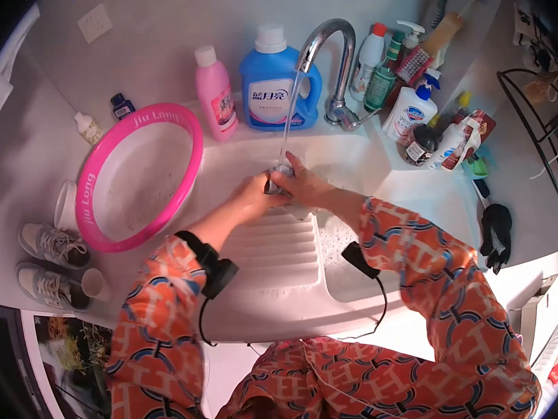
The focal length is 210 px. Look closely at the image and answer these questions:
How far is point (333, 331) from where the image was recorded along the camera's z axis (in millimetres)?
354

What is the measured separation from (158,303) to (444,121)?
64.6 cm

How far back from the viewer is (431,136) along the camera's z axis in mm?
350

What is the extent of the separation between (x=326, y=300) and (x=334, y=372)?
0.152m

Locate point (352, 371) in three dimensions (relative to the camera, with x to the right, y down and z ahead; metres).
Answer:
(0.101, 0.223, 0.220)

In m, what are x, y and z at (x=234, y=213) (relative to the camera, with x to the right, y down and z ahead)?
(-0.069, 0.006, 0.326)

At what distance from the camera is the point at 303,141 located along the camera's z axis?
1.690 ft

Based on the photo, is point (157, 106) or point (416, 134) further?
point (157, 106)

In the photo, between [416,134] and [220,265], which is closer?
[220,265]

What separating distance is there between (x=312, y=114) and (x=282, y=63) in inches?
6.38

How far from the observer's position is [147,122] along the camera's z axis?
0.435 meters

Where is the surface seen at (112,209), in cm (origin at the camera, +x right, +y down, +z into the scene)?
(-42.1, -0.3, 42.2)

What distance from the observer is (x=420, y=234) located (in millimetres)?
223

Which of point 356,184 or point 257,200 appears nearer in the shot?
point 257,200

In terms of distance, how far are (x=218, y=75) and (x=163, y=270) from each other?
368mm

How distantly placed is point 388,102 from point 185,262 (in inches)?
22.33

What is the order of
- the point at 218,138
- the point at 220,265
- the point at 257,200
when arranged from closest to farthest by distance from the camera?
the point at 220,265 < the point at 257,200 < the point at 218,138

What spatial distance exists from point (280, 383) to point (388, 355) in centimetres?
14.6

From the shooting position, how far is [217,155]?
49.6 cm

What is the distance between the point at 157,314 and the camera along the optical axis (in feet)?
0.614

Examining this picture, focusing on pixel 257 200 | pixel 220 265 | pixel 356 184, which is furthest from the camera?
pixel 356 184

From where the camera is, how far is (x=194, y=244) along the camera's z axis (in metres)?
0.268

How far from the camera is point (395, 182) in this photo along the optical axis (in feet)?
1.633
